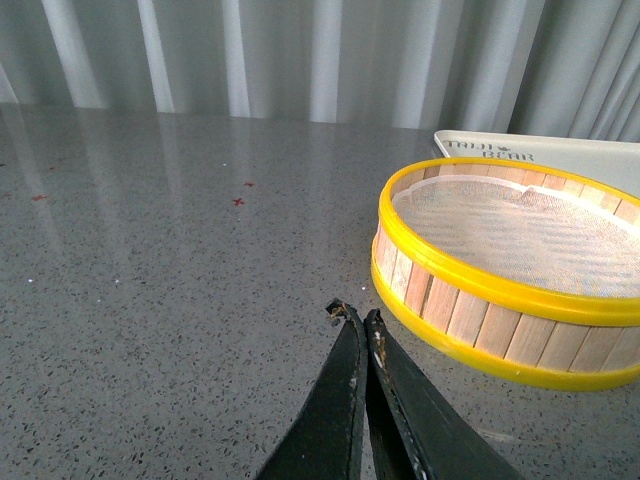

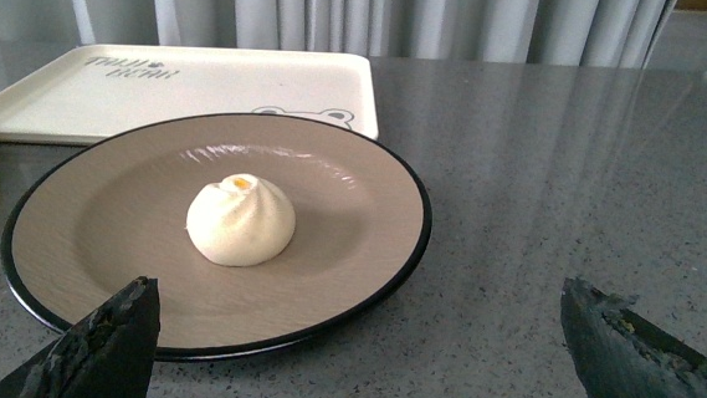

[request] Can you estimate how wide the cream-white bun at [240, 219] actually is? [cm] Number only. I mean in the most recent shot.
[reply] 5.8
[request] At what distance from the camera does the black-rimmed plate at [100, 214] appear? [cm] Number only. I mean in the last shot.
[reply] 28.7
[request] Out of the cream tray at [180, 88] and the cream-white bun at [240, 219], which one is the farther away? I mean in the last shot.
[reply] cream tray
